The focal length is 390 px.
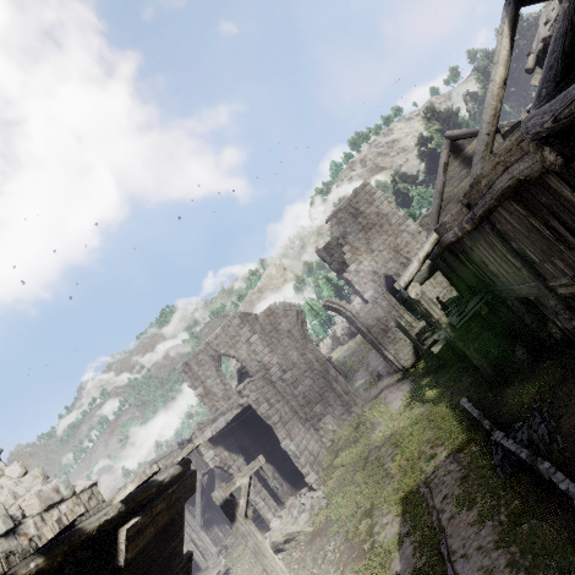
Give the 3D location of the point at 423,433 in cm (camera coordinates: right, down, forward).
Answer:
(525, 555, 1518)

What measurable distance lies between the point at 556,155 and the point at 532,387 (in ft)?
26.6

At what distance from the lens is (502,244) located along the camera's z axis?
31.7 feet

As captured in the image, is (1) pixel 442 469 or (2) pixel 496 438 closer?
(2) pixel 496 438

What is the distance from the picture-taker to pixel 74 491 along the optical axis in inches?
329

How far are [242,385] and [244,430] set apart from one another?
5.37 metres

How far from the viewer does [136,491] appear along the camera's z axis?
657 cm

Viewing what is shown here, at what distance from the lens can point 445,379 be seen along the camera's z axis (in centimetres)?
1850

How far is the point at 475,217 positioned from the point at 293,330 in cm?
1850

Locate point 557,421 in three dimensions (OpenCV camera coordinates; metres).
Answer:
(6.95, 3.42, 10.06)

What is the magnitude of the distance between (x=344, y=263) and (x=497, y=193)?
81.1ft

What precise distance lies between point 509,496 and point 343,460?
1163 cm

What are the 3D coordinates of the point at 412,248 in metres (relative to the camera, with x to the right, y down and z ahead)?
(8.55, -2.66, 26.15)

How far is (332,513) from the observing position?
16.3 meters

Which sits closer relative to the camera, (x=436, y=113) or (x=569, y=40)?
(x=569, y=40)

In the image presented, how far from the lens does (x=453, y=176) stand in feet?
62.1

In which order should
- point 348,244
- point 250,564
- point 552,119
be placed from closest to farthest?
point 552,119 < point 250,564 < point 348,244

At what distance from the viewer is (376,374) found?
30.0 meters

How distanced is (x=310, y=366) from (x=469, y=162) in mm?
15873

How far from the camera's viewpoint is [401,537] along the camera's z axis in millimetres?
11342

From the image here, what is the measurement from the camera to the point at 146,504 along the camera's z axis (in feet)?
23.4

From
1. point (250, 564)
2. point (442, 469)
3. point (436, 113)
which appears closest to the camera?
point (442, 469)

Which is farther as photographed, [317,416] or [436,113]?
[436,113]
